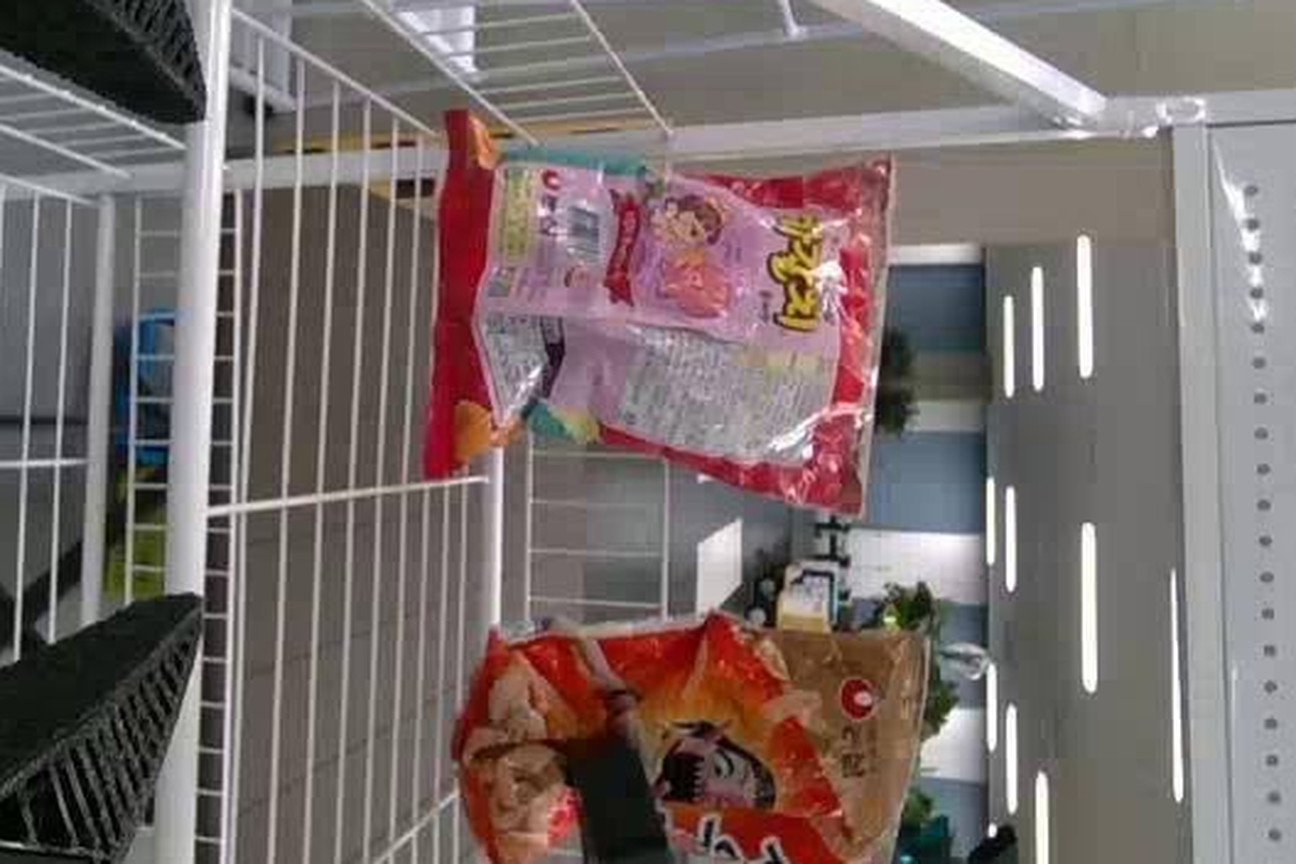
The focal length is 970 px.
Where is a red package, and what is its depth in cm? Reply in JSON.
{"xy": [774, 740], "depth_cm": 37.8}
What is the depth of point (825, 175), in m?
0.487
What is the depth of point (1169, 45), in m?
1.354
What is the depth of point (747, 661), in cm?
38.6
